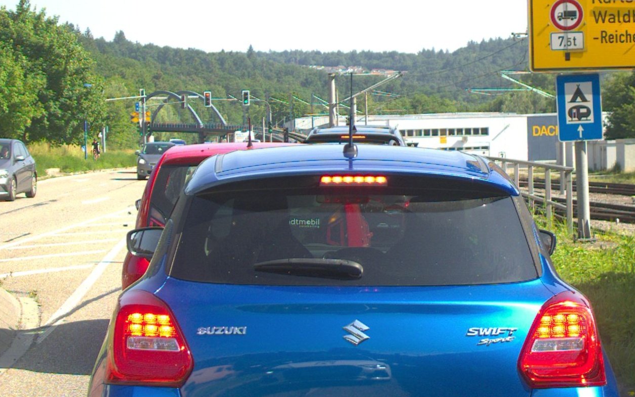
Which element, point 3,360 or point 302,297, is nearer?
point 302,297

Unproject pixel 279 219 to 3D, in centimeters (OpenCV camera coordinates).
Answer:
(-14, 8, 640)

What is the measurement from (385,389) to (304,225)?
1074mm

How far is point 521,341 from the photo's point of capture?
532 centimetres

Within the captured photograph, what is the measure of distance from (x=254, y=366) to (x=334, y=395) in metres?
0.26

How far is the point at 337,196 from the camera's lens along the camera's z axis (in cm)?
557

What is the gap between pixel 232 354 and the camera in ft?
17.4

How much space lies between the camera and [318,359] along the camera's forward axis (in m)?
5.27

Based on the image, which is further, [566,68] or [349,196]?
[566,68]

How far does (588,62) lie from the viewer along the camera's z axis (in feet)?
63.0

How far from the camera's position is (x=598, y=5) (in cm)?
1919

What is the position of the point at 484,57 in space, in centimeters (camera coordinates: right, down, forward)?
(187, -157, 1940)

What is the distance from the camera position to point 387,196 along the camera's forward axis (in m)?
5.57

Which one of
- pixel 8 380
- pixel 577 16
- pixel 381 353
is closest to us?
pixel 381 353

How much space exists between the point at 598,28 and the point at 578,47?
0.31 m

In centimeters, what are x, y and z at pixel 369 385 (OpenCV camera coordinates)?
(16, 56, 525)

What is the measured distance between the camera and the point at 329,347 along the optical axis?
5.26 m

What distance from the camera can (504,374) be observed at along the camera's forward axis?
17.2ft

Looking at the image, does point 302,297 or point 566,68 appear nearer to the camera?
point 302,297

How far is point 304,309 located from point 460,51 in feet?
46.8

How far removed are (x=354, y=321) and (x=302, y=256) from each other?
129 centimetres

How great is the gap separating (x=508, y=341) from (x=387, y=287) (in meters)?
0.41

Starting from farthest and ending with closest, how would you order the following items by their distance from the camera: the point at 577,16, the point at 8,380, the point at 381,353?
the point at 577,16 → the point at 8,380 → the point at 381,353
